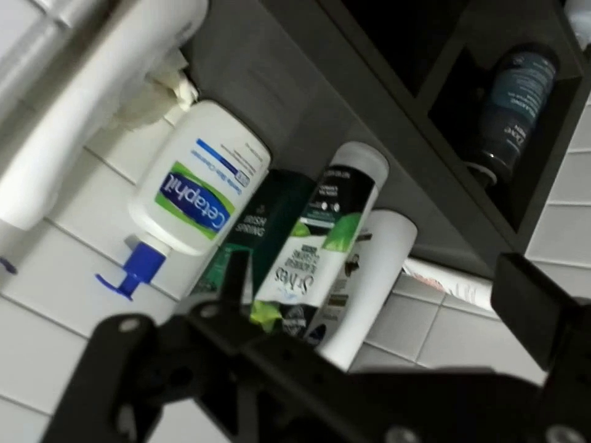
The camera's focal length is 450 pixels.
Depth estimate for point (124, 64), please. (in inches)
It's roughly 10.0 inches from the lens.
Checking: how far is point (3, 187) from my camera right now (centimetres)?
The depth is 23.3 centimetres.
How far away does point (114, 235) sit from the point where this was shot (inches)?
Somewhere near 17.3 inches.
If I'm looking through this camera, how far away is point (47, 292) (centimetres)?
The depth is 41.0 centimetres.
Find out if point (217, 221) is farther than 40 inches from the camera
Nope.
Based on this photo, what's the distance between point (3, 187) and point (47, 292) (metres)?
Roughly 0.209 metres.
